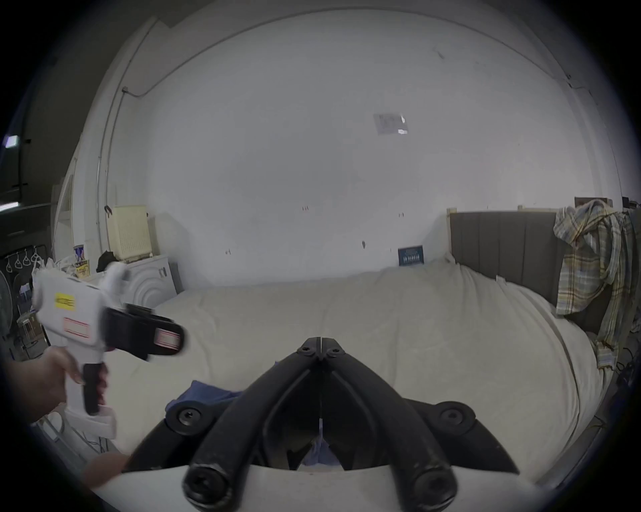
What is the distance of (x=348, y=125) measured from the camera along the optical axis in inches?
41.92

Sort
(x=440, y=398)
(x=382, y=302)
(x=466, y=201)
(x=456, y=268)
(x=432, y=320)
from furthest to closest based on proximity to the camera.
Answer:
(x=466, y=201)
(x=456, y=268)
(x=382, y=302)
(x=432, y=320)
(x=440, y=398)

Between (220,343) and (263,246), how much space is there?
0.829m

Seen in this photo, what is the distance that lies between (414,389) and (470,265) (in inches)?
32.50

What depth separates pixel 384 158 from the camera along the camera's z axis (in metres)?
1.080

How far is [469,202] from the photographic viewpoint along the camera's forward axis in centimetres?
103.7

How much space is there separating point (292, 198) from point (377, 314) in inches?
35.59

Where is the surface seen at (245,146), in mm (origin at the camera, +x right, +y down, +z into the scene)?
(-543, -801, 1172)

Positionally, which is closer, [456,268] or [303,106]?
[456,268]

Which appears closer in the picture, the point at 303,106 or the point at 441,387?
the point at 441,387

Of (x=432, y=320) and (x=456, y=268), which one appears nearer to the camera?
(x=432, y=320)

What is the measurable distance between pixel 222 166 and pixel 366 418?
1577mm

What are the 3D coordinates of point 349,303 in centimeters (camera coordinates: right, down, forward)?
(11.8, 19.3, 76.0)

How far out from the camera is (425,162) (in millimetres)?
1044

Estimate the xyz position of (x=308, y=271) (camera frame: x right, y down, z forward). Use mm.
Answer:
(-76, 100, 1271)

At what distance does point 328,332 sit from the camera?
0.566 metres

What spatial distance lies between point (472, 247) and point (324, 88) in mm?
1413

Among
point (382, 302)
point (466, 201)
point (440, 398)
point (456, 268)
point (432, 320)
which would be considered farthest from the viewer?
point (466, 201)

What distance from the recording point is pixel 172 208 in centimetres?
134.2

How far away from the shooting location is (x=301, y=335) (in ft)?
1.863

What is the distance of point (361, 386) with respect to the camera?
62mm

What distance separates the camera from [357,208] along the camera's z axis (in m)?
1.164

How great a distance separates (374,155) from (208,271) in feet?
4.988
